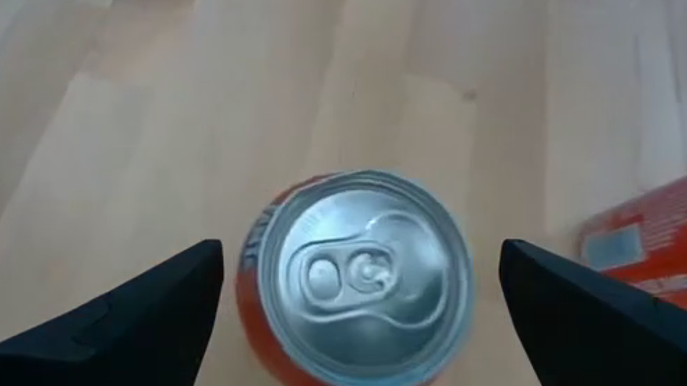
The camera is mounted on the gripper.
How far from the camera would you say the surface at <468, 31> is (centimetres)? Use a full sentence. The camera sees the surface at <468, 31> at a depth of 30.3 cm.
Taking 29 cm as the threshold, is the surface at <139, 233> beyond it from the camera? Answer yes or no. no
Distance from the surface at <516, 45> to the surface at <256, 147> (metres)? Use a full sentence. From the surface at <256, 147> to the surface at <516, 45> it is 0.191 m.
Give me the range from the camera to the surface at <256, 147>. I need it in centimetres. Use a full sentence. The surface at <256, 147> is at a depth of 24.7 cm.
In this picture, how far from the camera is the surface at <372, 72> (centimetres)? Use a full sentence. The surface at <372, 72> has a depth from the camera of 27.8 cm.
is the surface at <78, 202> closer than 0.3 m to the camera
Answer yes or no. yes
